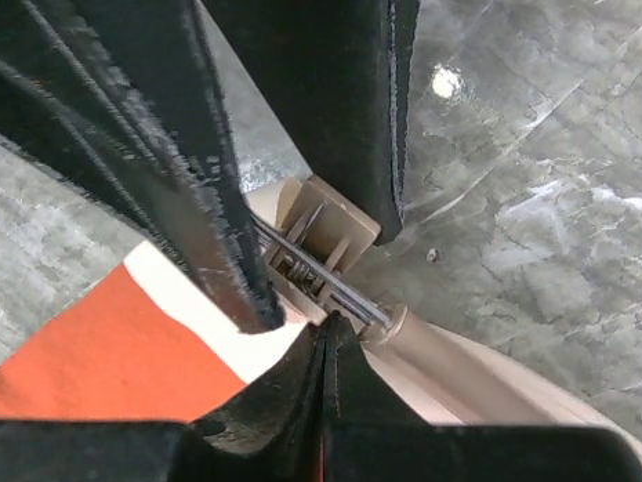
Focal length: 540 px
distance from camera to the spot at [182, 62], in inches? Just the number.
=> 2.7
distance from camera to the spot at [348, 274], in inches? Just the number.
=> 7.4
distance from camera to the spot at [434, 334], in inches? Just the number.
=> 6.5
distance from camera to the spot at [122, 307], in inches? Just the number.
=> 8.0
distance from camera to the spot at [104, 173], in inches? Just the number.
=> 4.0
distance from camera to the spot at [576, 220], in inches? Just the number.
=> 6.7
